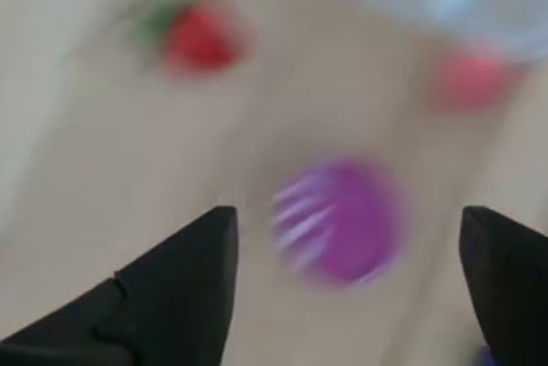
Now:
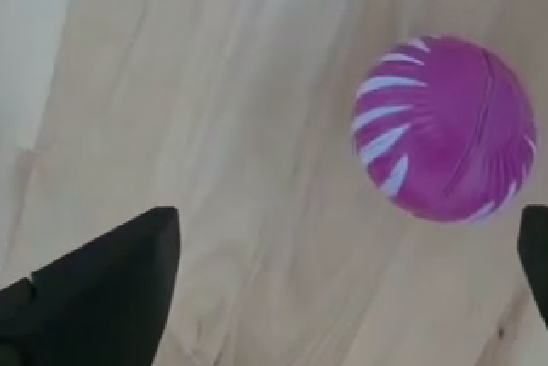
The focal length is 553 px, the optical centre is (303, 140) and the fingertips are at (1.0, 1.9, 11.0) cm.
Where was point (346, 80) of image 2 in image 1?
[270, 184]
